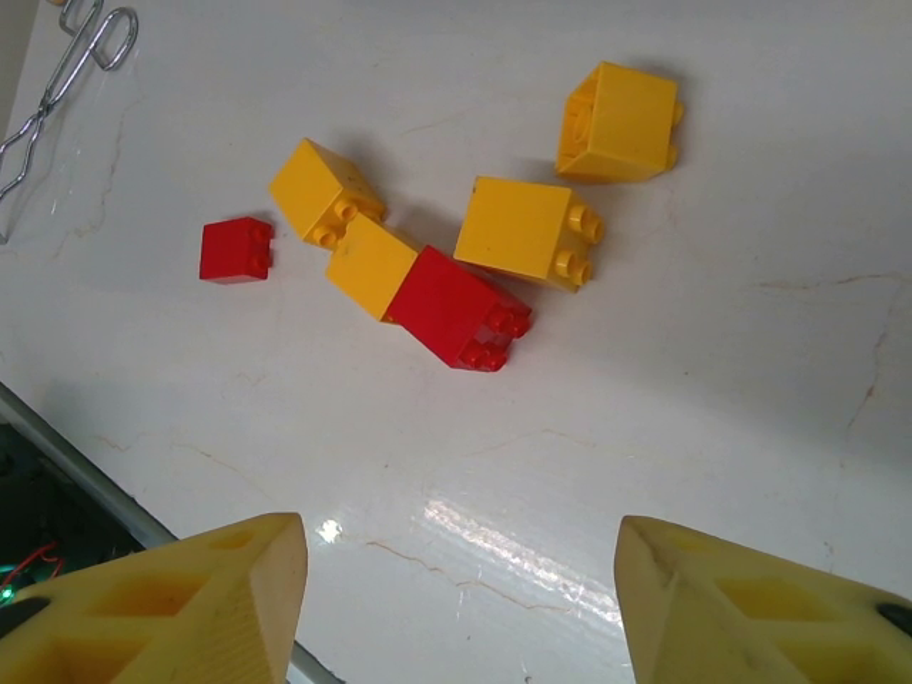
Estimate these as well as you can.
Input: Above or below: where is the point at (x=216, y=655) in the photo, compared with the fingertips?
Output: In the photo, the point at (x=216, y=655) is below the fingertips.
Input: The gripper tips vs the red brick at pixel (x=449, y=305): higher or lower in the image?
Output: In the image, the gripper tips appear lower than the red brick at pixel (x=449, y=305).
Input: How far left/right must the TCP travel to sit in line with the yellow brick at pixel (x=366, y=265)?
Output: 4 cm to the left, more or less.
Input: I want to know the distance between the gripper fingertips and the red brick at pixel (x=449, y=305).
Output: That's about 12 cm.
